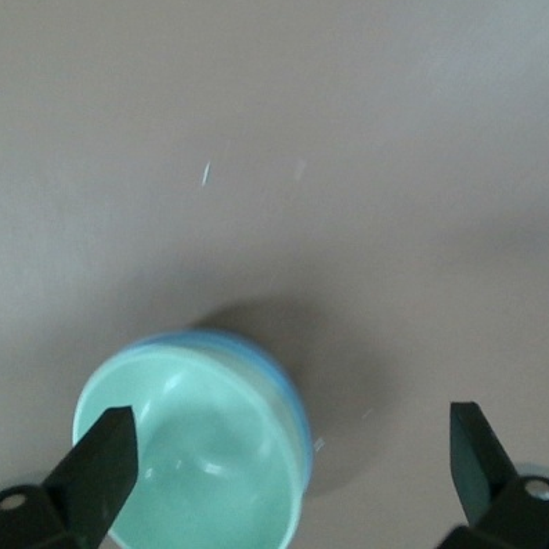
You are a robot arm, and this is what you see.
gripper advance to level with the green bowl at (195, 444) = 4.2 in.
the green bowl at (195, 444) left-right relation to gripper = Left.
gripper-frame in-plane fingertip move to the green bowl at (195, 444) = Left: 2.3 in, down: 2.8 in.
